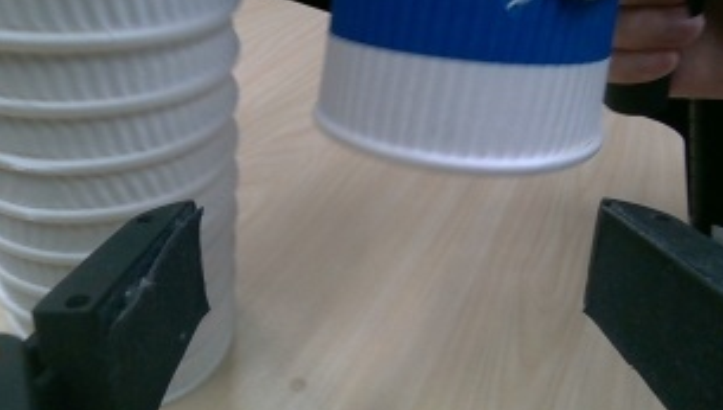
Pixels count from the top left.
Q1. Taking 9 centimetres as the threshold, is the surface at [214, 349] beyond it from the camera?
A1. yes

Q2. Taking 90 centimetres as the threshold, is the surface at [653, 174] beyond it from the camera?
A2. no

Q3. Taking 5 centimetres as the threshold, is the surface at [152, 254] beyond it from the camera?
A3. yes

